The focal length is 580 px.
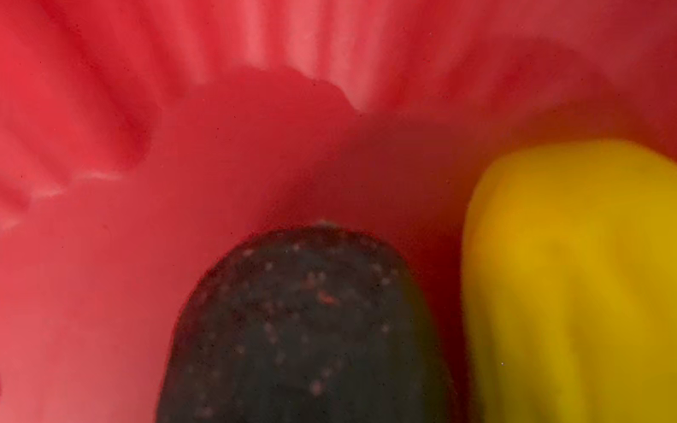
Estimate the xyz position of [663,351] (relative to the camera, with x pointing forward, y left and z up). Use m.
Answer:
(0.068, -0.037, -0.015)

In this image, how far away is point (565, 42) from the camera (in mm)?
103

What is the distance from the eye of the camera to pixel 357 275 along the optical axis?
0.253 feet

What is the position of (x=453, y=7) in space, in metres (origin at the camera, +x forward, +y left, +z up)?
(0.100, -0.020, 0.033)

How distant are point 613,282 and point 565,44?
48 mm

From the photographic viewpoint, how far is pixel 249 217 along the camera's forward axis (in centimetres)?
10.7

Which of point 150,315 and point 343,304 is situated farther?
point 150,315

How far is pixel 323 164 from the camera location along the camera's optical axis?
0.108m

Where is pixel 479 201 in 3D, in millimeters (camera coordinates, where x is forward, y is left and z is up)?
(88, -21, 2)

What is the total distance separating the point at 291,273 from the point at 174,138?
0.042 meters

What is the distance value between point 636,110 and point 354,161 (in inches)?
2.02

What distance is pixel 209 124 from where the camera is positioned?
104 millimetres

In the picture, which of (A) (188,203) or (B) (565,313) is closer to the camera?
(B) (565,313)

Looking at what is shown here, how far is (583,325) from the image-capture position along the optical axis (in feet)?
0.233

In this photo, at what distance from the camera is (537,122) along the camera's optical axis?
0.110 m

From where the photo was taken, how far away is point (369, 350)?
2.86 inches

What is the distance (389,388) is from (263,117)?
54 mm

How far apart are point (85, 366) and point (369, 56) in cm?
7.4

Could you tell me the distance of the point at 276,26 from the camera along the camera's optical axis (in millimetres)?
101

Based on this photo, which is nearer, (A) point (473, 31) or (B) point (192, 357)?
(B) point (192, 357)

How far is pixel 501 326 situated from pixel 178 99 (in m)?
0.065
